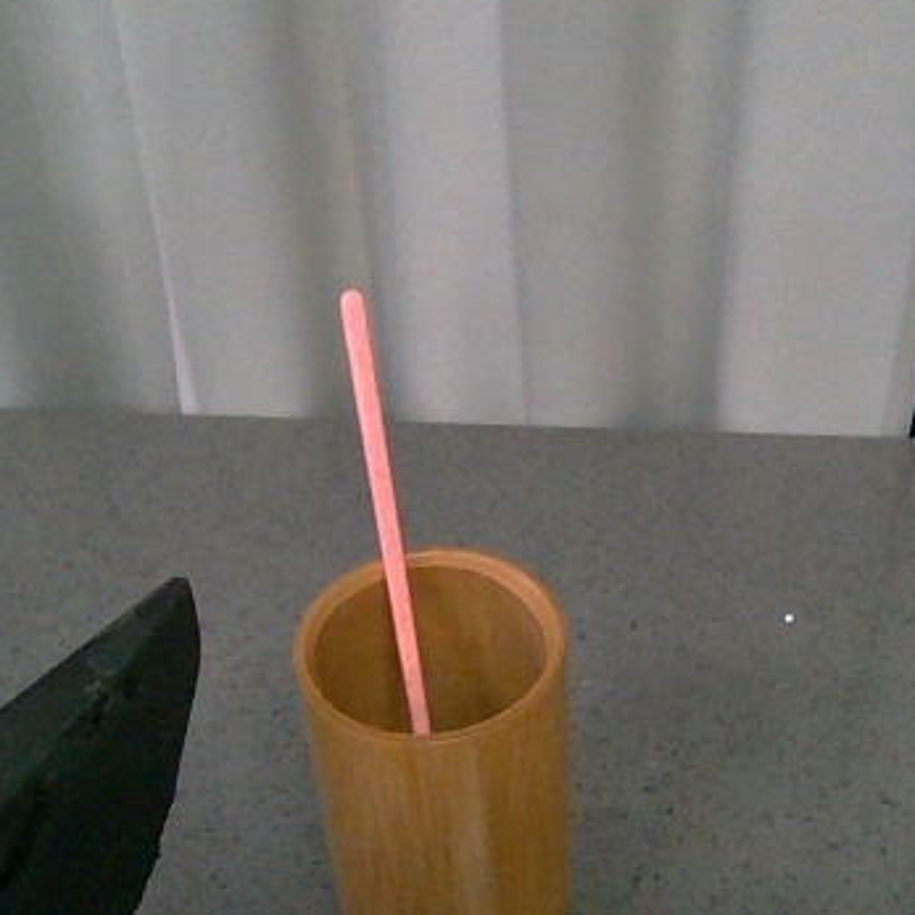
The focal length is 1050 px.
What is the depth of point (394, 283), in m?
0.62
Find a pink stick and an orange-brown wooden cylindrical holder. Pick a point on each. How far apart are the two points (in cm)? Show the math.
Pink stick: pixel (402, 584), depth: about 33.2 cm
Orange-brown wooden cylindrical holder: pixel (449, 821), depth: about 29.1 cm
Offset in the image plane: about 6.1 cm
Depth offset = 33.2 - 29.1 = 4.1 cm
Total distance = sqrt(offset in the image plane^2 + depth offset^2) = sqrt(6.1^2 + 4.1^2) = 7.3 cm
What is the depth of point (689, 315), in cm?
63.3
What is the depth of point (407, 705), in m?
0.36
